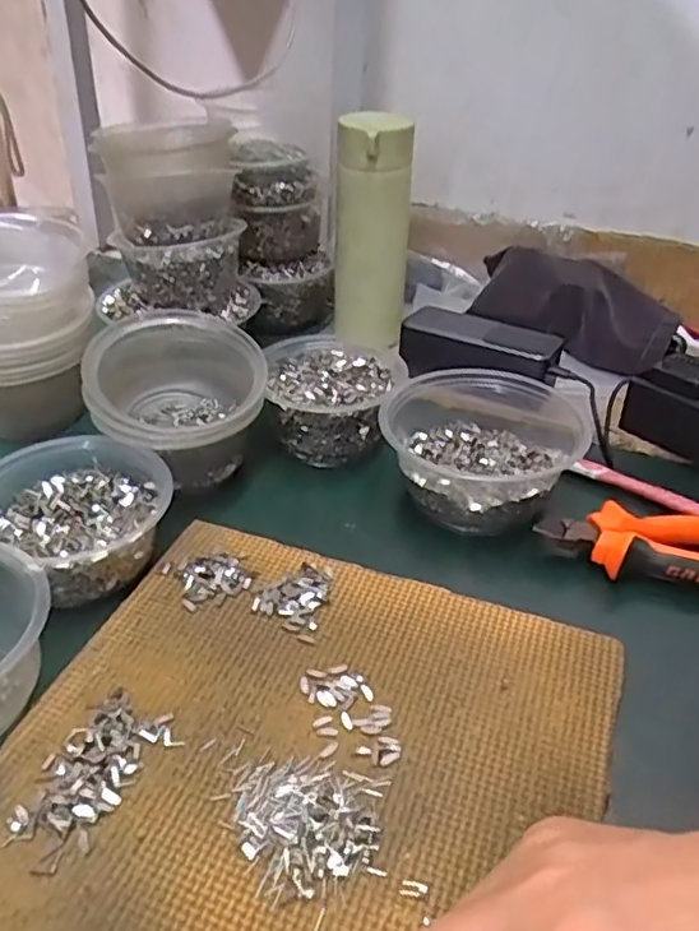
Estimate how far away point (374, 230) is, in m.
0.619
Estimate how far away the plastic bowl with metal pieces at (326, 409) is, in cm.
56.4
